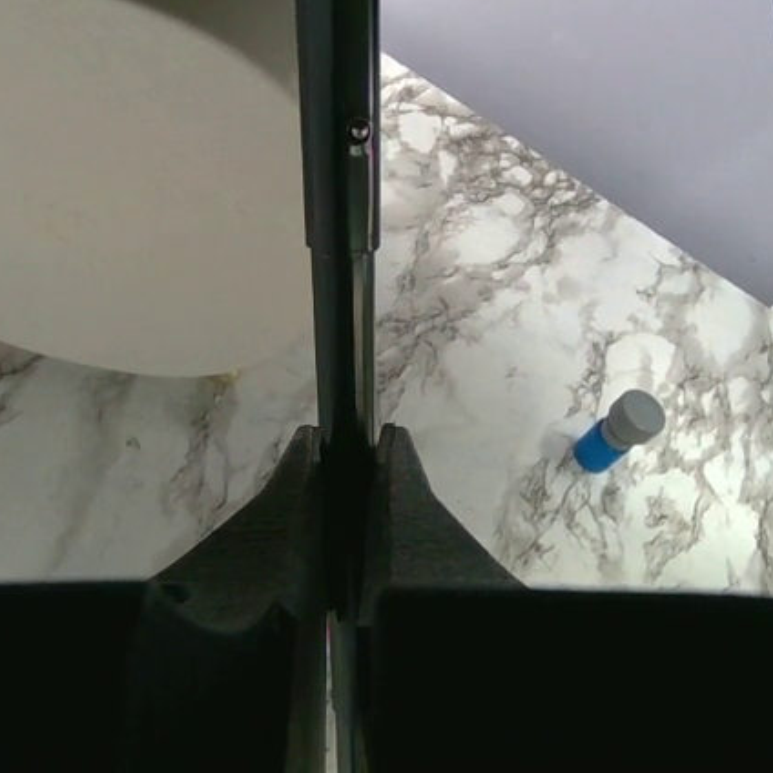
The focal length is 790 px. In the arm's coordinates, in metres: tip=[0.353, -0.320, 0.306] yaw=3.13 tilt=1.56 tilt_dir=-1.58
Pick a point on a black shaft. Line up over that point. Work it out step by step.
Black shaft: at (338, 172)
Where the gripper would land: (180, 765)
Offset right in the picture: about -0.021 m, after correcting for the viewing angle (in raw pixels, the point is right of the landing spot)
Offset up in the picture: about -0.005 m, after correcting for the viewing angle (in raw pixels, the point is above the landing spot)
Picture right, in the arm's axes = (cos(yaw), sin(yaw)) = (cos(3.13), sin(3.13)) = (-1.000, 0.012)
Picture up, in the arm's axes = (-sin(yaw), cos(yaw)) = (-0.012, -1.000)
Move = offset right * picture right + offset up * picture up = -0.021 * (-1.000, 0.012) + (-0.005) * (-0.012, -1.000) = (0.021, 0.005) m
New position = tip + move = (0.353, -0.320) + (0.021, 0.005) = (0.374, -0.315) m
Length of the move = sqrt(0.021^2 + 0.005^2) = 0.022 m
Already lined up (within 0.02 m)? 0.022 >= 0.02, so no
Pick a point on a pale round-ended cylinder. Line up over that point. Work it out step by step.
Pale round-ended cylinder: at (51, 172)
Where the gripper would land: (180, 765)
Offset right in the picture: about -0.101 m
Offset up in the picture: about 0.179 m
Picture right, in the arm's axes = (cos(yaw), sin(yaw)) = (cos(3.13), sin(3.13)) = (-1.000, 0.012)
Picture up, in the arm's axes = (-sin(yaw), cos(yaw)) = (-0.012, -1.000)
Move = offset right * picture right + offset up * picture up = -0.101 * (-1.000, 0.012) + 0.179 * (-0.012, -1.000) = (0.099, -0.180) m
New position = tip + move = (0.353, -0.320) + (0.099, -0.180) = (0.452, -0.500) m
Length of the move = sqrt(0.099^2 + (-0.180)^2) = 0.205 m
Already lined up (within 0.02 m)? 0.205 >= 0.02, so no
